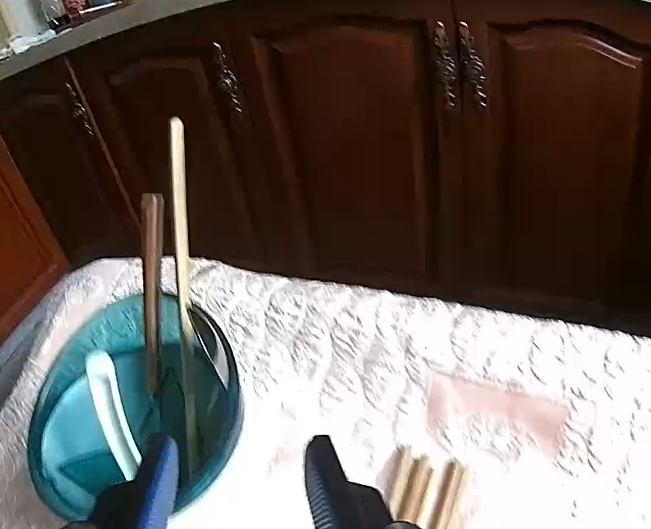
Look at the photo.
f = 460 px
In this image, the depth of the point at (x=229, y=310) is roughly 36.0 centimeters.
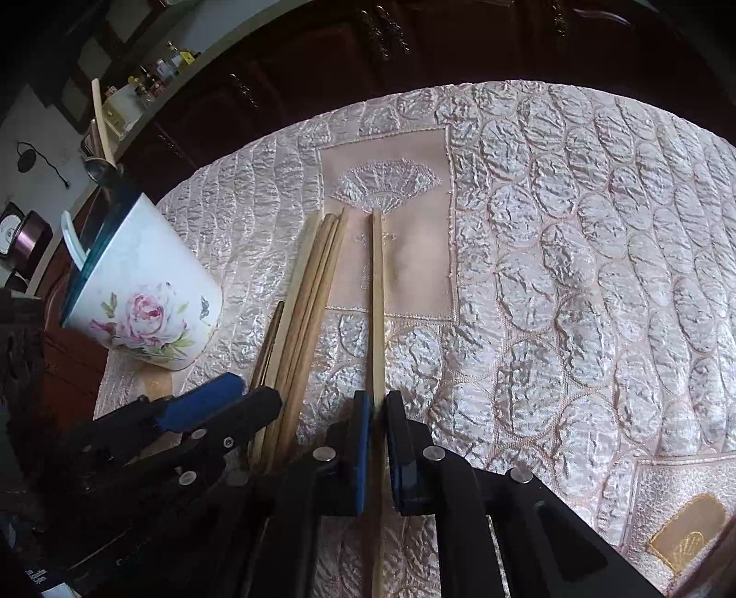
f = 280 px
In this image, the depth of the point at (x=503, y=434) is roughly 10.0 centimeters.
